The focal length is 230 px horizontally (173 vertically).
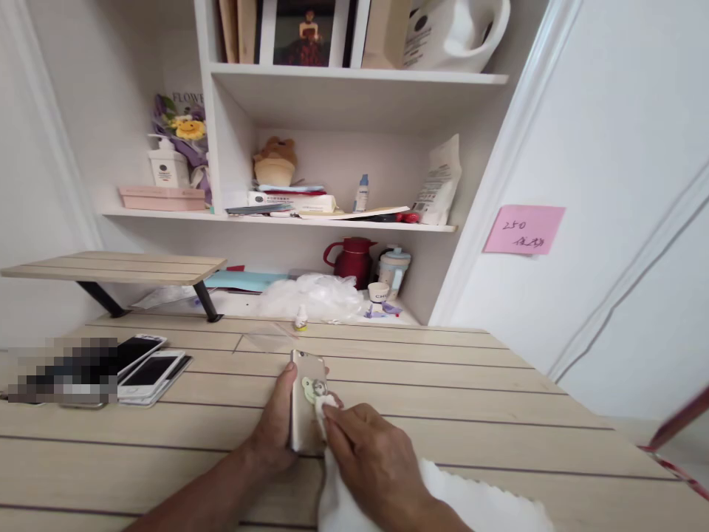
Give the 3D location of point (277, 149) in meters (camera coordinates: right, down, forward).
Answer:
(-0.229, -0.460, 0.657)

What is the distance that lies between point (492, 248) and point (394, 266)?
0.883 feet

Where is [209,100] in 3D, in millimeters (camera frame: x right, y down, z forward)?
(-272, -415, 389)

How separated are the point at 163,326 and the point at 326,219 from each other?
1.703ft

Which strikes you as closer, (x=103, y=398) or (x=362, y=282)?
(x=103, y=398)

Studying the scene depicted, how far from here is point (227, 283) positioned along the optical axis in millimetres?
796

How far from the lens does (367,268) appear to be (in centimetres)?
87.0

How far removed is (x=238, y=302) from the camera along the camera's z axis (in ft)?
2.241

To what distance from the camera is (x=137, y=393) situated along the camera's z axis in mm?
305

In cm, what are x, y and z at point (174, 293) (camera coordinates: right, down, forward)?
(-57.1, 11.9, 65.4)

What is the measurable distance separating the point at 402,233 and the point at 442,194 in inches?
14.20

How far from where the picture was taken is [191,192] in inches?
23.33

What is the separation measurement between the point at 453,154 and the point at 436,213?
15.9cm

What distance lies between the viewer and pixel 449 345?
595 millimetres

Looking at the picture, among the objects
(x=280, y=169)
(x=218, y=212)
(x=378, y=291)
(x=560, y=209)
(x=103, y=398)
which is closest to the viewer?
(x=103, y=398)

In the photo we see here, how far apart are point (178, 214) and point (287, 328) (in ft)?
1.572

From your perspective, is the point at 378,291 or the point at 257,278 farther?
the point at 257,278

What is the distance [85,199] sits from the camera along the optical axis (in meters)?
0.420

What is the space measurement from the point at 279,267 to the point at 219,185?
53.7 cm

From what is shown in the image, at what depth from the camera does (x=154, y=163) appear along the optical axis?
1.873ft

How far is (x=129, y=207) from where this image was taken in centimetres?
50.4

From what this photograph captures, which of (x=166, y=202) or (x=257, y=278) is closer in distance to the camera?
(x=166, y=202)

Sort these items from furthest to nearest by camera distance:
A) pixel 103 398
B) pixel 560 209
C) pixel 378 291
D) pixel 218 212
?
1. pixel 378 291
2. pixel 560 209
3. pixel 218 212
4. pixel 103 398
